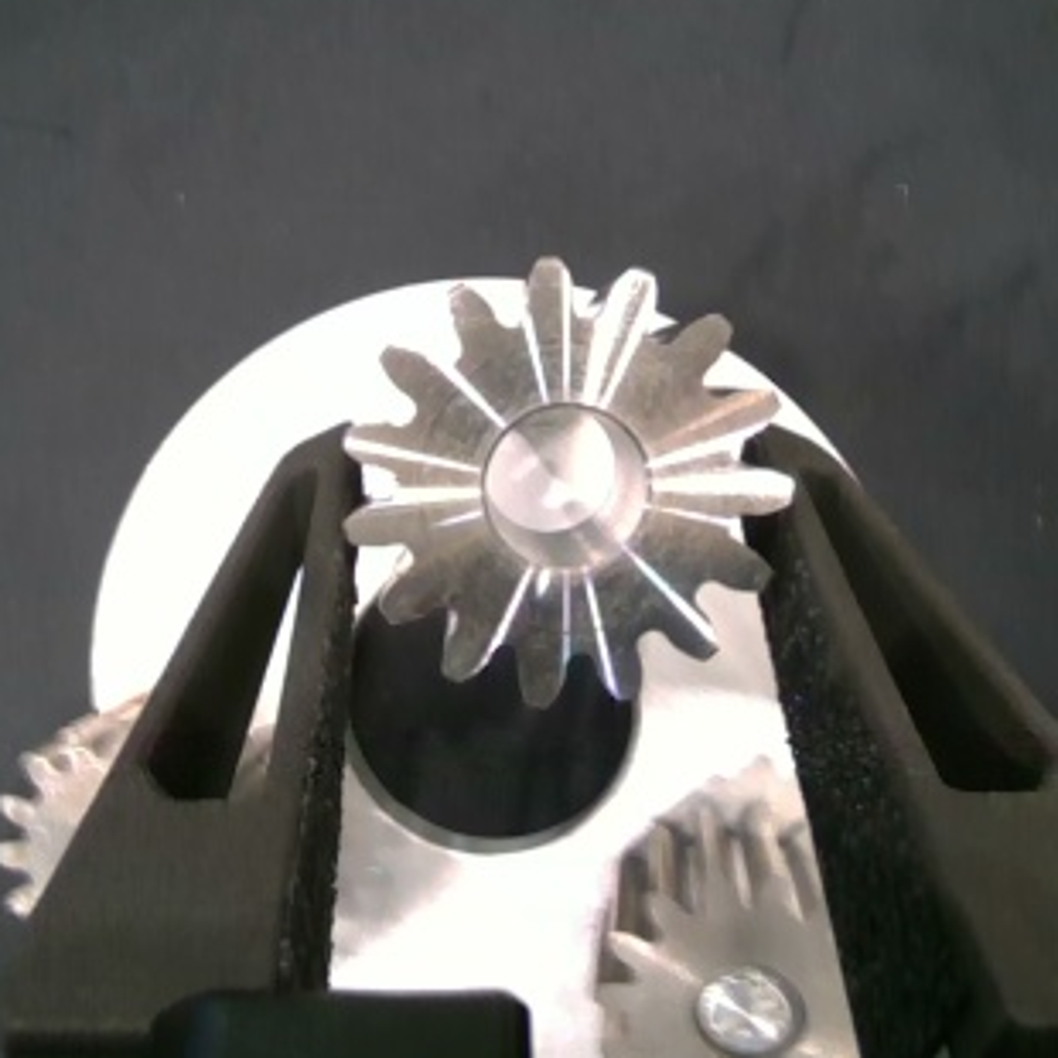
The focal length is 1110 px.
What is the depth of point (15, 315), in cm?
20.0
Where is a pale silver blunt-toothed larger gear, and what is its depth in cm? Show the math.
Location: (578, 489)
Edge pixels: (560, 263), (575, 652)
Size in the image = sqrt((575 - 560)^2 + (652 - 263)^2) = 389 px
True size ≈ 3.7 cm
Depth = focal length * true size / size in the image = 1110 * 3.7 / 389 = 10.6 cm
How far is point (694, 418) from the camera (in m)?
0.10
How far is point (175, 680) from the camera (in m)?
0.09
